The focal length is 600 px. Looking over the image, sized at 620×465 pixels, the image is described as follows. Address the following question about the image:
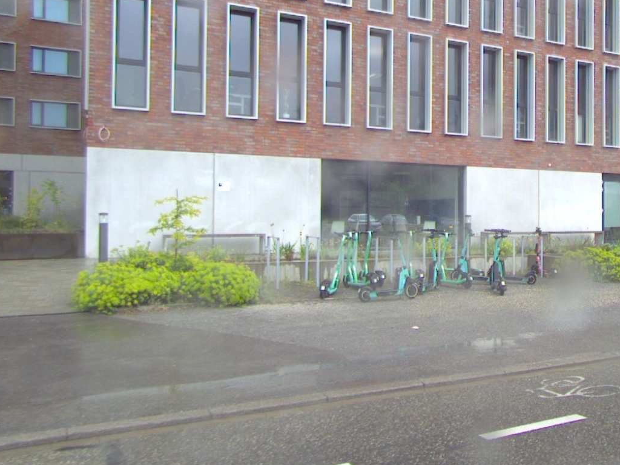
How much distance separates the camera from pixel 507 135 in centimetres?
1912

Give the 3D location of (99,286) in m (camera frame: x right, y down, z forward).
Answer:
(-3.04, 0.75, 9.58)

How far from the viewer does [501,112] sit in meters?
19.0

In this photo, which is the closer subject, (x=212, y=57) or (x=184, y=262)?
(x=184, y=262)

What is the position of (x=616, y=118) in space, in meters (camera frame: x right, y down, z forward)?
(11.38, -4.06, 20.53)

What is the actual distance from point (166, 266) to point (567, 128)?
1550cm

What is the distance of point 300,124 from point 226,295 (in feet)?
25.9

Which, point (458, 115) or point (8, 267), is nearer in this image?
point (8, 267)

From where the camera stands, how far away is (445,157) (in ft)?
60.4

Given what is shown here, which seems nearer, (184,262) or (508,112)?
(184,262)

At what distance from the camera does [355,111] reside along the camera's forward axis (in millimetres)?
17420

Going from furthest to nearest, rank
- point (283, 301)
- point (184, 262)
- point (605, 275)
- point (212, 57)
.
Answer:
point (212, 57), point (605, 275), point (184, 262), point (283, 301)

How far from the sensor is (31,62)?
122 ft

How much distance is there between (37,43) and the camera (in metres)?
37.3

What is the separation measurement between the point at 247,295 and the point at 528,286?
18.5 feet

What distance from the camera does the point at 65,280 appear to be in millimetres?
10840

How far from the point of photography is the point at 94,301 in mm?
9597

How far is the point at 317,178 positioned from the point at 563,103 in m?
9.64

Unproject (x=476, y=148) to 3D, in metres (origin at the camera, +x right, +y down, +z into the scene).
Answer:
(5.40, -2.61, 18.74)

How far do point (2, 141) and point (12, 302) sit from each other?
101 feet

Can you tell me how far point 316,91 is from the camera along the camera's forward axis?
17.1 m

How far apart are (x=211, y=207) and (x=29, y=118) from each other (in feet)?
83.4

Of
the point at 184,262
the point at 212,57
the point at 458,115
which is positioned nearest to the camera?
the point at 184,262
